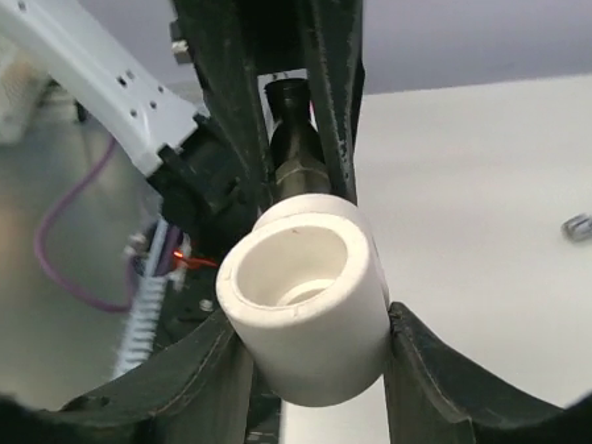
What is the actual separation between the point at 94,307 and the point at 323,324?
1.630 feet

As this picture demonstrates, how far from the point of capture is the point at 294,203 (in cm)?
14.1

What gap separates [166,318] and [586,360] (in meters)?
0.386

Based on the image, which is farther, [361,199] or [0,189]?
[0,189]

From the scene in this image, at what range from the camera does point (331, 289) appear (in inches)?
4.19

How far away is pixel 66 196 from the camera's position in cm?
66.5

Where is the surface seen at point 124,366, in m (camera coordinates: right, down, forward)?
(-0.162, 0.138, 0.492)

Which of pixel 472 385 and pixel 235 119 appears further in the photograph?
pixel 235 119

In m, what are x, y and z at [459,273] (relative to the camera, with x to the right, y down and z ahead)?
(0.159, 0.050, 0.491)

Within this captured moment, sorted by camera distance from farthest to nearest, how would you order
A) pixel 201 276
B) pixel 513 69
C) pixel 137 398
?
pixel 513 69
pixel 201 276
pixel 137 398

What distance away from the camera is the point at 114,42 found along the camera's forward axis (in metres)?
0.441

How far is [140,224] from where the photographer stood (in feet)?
2.018

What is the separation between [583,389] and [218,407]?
408mm

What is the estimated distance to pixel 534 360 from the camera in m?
0.421

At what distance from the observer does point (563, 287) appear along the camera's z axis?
1.510 feet

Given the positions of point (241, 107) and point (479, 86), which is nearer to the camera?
point (241, 107)

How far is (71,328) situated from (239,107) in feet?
1.440

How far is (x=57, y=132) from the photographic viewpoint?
76.9 centimetres

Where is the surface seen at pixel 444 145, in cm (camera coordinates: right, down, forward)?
(17.8, -9.1, 61.1)

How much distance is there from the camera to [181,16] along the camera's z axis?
0.167 metres

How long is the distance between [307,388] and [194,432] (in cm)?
4.8

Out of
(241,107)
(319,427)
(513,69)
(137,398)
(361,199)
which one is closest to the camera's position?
(137,398)

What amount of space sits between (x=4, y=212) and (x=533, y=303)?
62.9cm
